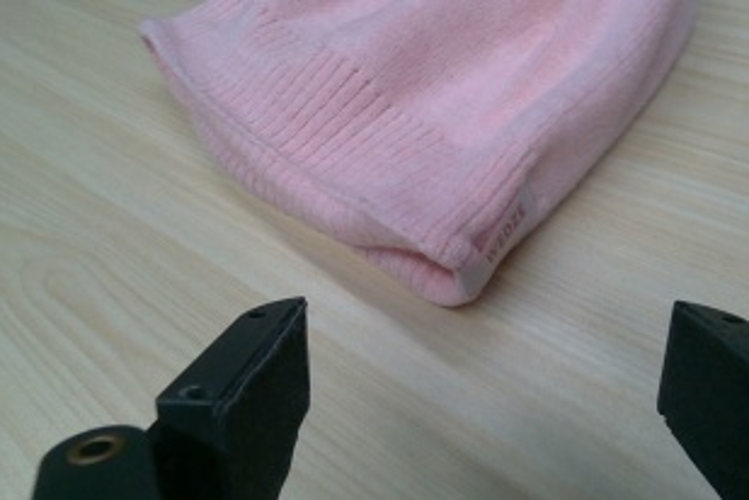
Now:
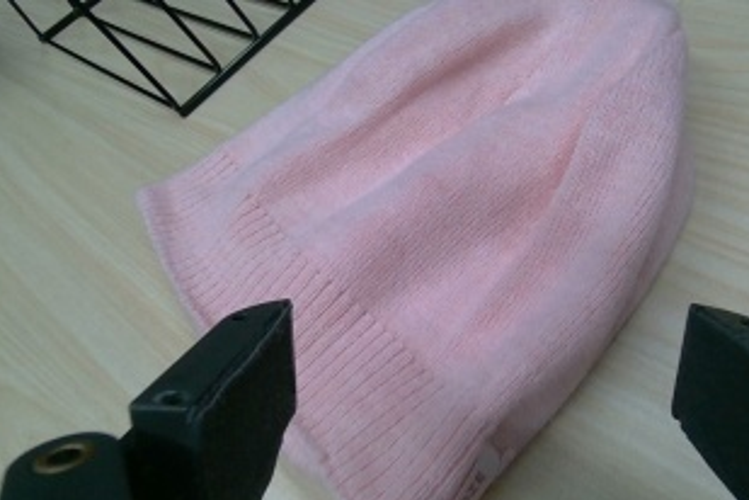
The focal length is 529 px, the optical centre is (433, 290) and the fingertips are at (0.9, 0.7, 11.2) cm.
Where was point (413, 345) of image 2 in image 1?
[440, 127]
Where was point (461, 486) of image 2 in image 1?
[506, 210]
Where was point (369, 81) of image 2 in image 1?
out of view
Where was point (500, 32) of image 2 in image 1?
out of view
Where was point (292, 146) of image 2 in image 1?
out of view
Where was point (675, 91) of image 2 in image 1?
out of view
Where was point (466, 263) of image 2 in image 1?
[487, 62]
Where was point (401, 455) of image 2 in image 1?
[442, 191]
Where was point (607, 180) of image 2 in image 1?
out of view
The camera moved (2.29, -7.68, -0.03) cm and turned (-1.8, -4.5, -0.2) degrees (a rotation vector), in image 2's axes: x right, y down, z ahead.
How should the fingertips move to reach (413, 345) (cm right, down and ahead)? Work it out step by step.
Same point in image 1: (440, 127)
Lens distortion: small
With the camera's turn undone = (440, 127) rotated by (1.8, 4.5, 0.2) degrees = (483, 108)
Shift in y = 108 - 345 = -237 px
Pixels from centre = 108 - 290 = -182 px
Depth = (focal length · move down - pixels from centre · move ahead) / shift = (529 · (-7.68) - (-182) · (-0.03)) / (-237) = (-4062.72 - 5.46) / (-237) = -4068.18 / (-237) = 17.2 cm
Right of the camera = (x - centre x) · depth / focal length = (413 - 433) · 17.2 / 529 = -0.7 cm
Down from the camera = (y - centre y) · depth / focal length = (345 - 290) · 17.2 / 529 = 1.8 cm
From the fingertips = (right, down, depth) - fingertips = (-0.7, 1.8, 17.2) - (0.9, 0.7, 11.2) = (-1.6, 1.1, 6.0) cm
Would closing now pinch that exact spot? no
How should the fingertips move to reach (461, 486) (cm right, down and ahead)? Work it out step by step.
Same point in image 1: (506, 210)
Lens distortion: small
With the camera's turn undone = (506, 210) rotated by (1.8, 4.5, 0.2) degrees = (550, 192)
Shift in y = 192 - 486 = -294 px
Pixels from centre = 192 - 290 = -98 px
Depth = (focal length · move down - pixels from centre · move ahead) / shift = (529 · (-7.68) - (-98) · (-0.03)) / (-294) = (-4062.72 - 2.94) / (-294) = -4065.66 / (-294) = 13.8 cm
Right of the camera = (x - centre x) · depth / focal length = (461 - 433) · 13.8 / 529 = 0.7 cm
Down from the camera = (y - centre y) · depth / focal length = (486 - 290) · 13.8 / 529 = 5.1 cm
From the fingertips = (right, down, depth) - fingertips = (0.7, 5.1, 13.8) - (0.9, 0.7, 11.2) = (-0.2, 4.4, 2.6) cm
Would closing now pinch that exact spot? no
